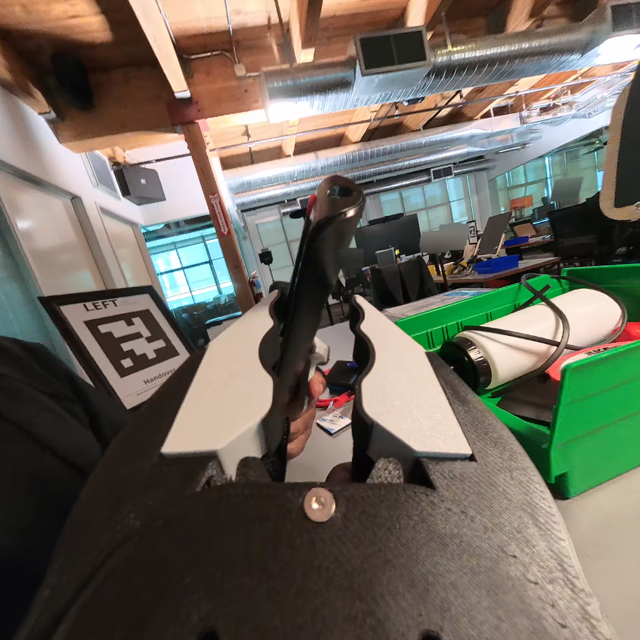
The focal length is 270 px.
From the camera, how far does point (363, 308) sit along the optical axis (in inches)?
4.71

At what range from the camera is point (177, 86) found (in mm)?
2539

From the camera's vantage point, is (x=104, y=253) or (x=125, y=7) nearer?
(x=125, y=7)

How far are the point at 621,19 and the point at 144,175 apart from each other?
5.645 m

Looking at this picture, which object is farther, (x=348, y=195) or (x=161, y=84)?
(x=161, y=84)

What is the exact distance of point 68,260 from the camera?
2456 millimetres

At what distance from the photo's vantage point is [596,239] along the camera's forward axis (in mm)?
2900

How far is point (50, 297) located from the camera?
0.553m

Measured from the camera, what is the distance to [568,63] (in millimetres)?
2980

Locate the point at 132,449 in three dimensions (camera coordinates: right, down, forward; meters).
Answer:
(-0.044, 0.030, 0.063)

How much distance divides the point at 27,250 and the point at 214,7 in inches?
99.04

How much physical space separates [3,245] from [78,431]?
266.0 cm

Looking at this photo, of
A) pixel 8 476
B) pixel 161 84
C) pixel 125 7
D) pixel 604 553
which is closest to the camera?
pixel 604 553

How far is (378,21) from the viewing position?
279.3cm

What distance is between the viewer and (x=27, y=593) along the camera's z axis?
17.6 cm

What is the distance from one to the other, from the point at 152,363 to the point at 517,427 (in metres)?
0.704

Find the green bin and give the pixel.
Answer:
(519, 408)

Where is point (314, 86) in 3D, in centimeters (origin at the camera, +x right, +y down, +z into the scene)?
(-5.2, -207.2, 238.6)
